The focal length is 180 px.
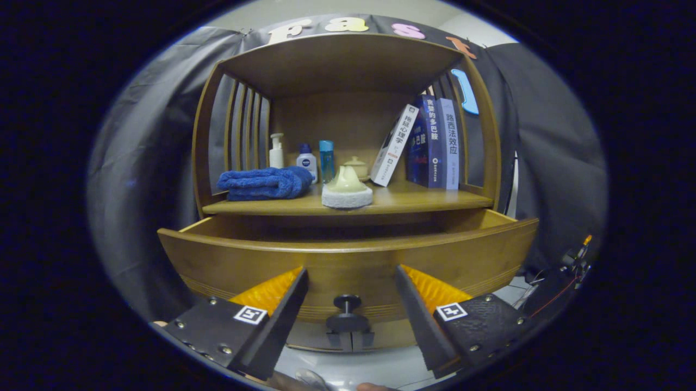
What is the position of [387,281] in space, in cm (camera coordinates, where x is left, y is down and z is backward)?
(-3.2, 8.3, -14.8)

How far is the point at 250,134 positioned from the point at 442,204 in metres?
0.507

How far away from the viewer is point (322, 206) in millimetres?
255

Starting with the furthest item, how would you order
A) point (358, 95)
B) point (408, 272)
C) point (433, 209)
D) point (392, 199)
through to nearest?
point (358, 95), point (392, 199), point (433, 209), point (408, 272)

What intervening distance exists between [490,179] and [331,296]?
1.071 feet

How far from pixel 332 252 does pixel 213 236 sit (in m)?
0.267

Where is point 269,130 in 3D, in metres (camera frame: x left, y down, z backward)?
(0.293, -0.295, -0.529)

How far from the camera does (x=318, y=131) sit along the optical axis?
0.551 metres

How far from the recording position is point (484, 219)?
0.255 metres

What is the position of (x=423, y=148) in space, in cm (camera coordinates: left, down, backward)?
(-17.2, -15.3, -39.5)

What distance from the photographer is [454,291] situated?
89mm

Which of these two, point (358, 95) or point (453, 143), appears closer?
point (453, 143)

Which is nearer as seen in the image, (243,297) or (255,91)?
(243,297)

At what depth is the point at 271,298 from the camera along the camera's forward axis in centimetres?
8.9

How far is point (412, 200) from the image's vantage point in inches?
10.90

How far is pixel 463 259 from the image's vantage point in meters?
0.149

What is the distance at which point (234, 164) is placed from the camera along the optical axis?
0.371m

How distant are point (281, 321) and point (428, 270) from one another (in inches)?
5.39

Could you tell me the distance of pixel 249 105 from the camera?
1.207 feet

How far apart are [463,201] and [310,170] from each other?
415mm

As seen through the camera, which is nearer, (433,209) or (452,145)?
(433,209)

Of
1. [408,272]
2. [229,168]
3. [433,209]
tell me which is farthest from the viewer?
[229,168]

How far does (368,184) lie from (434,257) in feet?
1.081
